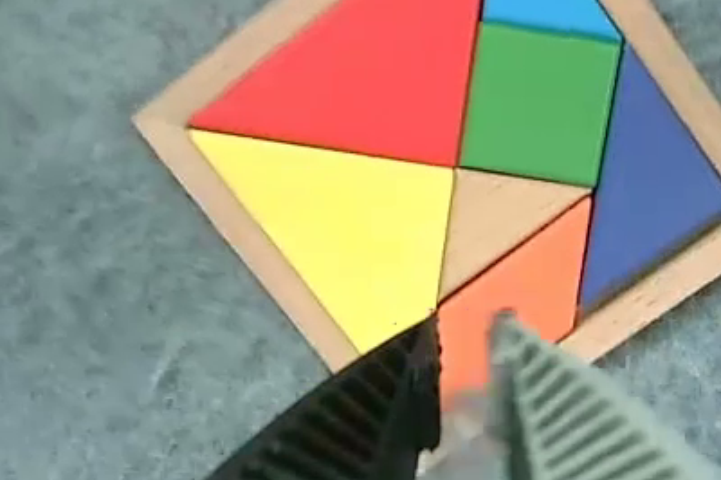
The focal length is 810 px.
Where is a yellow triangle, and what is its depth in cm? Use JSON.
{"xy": [357, 222], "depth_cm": 20.8}
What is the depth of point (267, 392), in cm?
22.5
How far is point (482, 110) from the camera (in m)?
0.200
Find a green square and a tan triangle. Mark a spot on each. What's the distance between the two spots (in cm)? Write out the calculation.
Green square: at (541, 83), depth: about 19.9 cm
Tan triangle: at (496, 210), depth: about 20.6 cm
Offset across the image: about 3.3 cm
Depth offset = 20.6 - 19.9 = 0.7 cm
Total distance = sqrt(offset across the image^2 + depth offset^2) = sqrt(3.3^2 + 0.7^2) = 3.4 cm
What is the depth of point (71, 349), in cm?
22.4
